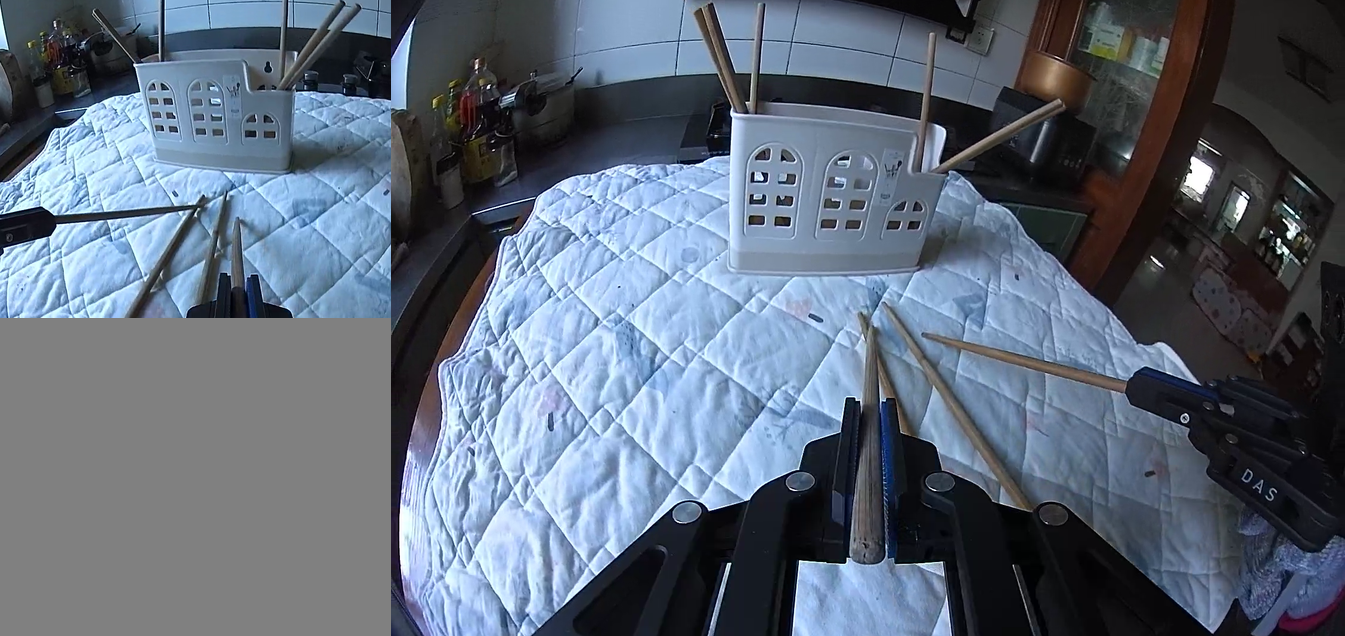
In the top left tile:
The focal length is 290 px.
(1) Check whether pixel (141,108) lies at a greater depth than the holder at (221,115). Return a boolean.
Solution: True
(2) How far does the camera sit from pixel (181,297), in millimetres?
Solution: 223 mm
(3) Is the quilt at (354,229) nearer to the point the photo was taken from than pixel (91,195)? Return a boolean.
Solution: True
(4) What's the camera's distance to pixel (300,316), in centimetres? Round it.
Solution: 19 cm
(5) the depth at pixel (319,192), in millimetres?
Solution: 314 mm
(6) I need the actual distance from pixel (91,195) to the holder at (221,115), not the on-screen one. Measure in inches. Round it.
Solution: 8 in
